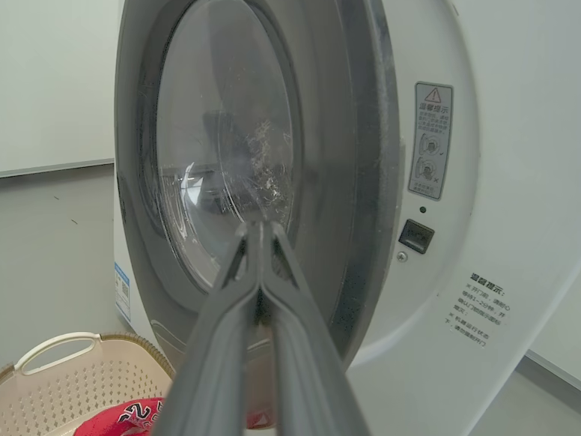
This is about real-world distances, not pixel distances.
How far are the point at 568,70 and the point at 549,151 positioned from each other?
0.135 ft

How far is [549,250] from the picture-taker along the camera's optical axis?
0.225 metres

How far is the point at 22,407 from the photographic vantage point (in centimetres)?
42.6

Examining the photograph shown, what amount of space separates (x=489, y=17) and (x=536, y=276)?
0.493ft

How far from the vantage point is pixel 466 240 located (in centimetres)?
24.8

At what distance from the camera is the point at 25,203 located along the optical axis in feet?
3.510

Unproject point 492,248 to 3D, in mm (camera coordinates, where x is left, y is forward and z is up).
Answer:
(-124, 240, -19)

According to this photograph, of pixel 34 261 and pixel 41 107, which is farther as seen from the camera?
pixel 41 107

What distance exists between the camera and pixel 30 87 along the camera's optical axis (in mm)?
1025

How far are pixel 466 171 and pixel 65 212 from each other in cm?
115.0

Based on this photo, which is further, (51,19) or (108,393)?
(51,19)

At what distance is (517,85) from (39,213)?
1203mm

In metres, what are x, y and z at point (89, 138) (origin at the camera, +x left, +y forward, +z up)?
(0.708, 1.224, 0.283)

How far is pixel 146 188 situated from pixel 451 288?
1.216 feet

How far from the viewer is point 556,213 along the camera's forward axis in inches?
8.57

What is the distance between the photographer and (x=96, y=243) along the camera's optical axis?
94.9 cm

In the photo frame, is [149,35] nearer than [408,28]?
No

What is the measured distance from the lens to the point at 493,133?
0.226 meters

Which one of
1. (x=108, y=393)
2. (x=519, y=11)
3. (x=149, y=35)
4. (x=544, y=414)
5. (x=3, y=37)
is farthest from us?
(x=3, y=37)

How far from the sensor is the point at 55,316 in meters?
0.691

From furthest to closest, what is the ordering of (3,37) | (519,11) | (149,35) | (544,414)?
(3,37) > (544,414) > (149,35) > (519,11)

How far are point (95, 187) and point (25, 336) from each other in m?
0.747

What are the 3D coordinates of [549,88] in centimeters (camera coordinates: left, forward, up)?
(-13.4, 20.6, 6.7)
